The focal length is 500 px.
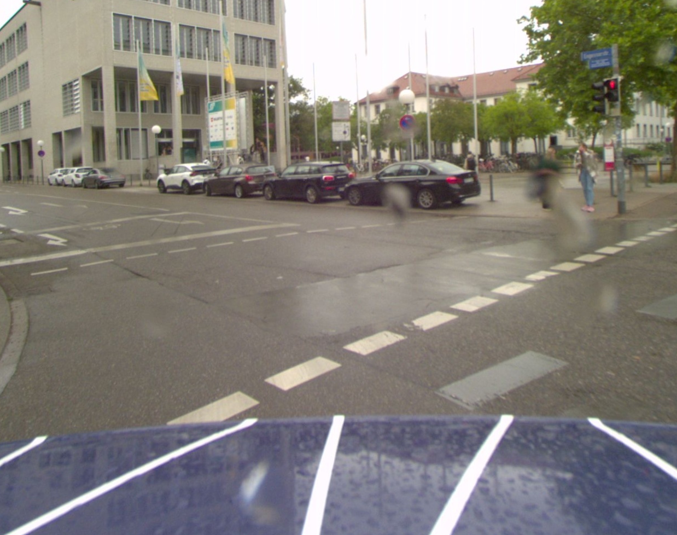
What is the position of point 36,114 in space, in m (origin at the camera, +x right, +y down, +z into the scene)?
(-31.52, -15.86, 49.77)

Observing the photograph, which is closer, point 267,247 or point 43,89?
point 267,247

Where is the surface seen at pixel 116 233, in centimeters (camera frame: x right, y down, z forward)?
(-546, -86, 1228)

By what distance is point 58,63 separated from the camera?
141 ft

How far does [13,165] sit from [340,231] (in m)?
64.2

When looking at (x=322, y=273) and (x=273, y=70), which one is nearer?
(x=322, y=273)

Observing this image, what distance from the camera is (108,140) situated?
44938 millimetres

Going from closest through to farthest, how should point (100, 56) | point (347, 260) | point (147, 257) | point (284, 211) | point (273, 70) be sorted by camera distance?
point (347, 260)
point (147, 257)
point (284, 211)
point (100, 56)
point (273, 70)

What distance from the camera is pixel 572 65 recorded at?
54.8 feet

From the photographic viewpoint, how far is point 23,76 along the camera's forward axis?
5256 centimetres

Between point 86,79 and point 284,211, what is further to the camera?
point 86,79

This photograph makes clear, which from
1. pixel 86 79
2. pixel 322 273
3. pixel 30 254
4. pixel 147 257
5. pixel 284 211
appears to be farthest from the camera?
pixel 86 79

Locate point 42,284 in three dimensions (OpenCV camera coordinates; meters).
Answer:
(-4.53, 0.21, 7.79)

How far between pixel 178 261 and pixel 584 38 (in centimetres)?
1617

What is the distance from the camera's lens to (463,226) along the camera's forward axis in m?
11.2

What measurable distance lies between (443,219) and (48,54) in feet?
159

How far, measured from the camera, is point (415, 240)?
9518 millimetres

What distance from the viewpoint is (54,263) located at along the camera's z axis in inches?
365

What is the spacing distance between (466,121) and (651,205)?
88.7 ft

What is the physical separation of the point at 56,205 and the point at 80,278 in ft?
51.5

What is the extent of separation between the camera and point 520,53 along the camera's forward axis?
18.2 metres

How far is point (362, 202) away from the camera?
635 inches

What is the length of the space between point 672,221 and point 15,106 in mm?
57242
